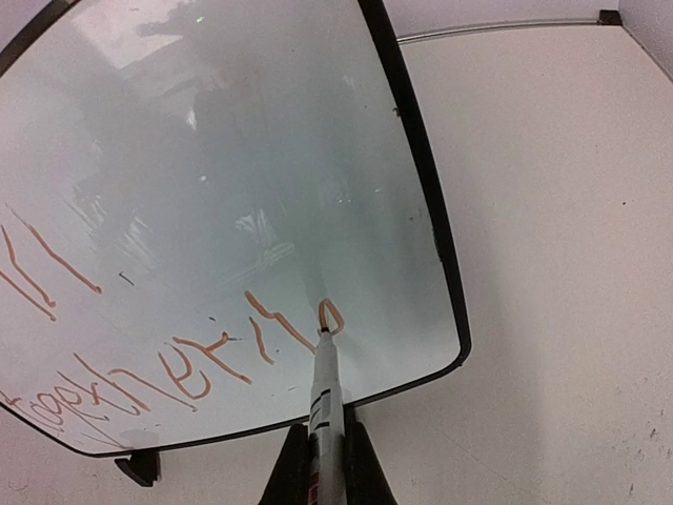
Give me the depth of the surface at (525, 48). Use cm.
29.7 cm
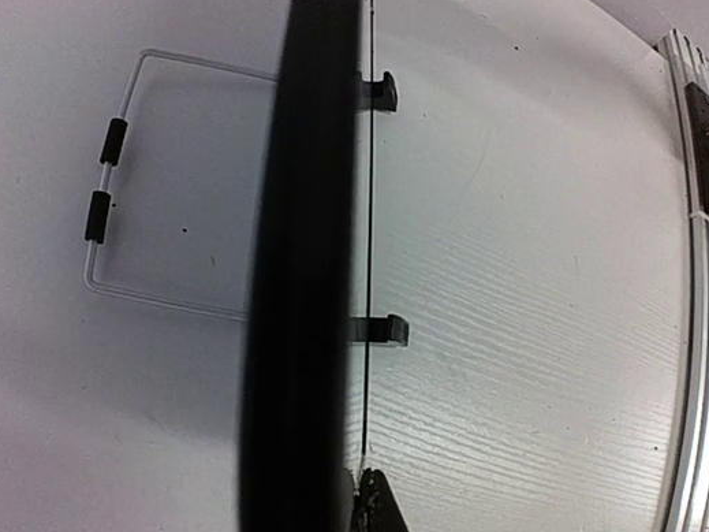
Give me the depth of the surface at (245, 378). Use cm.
22.9 cm
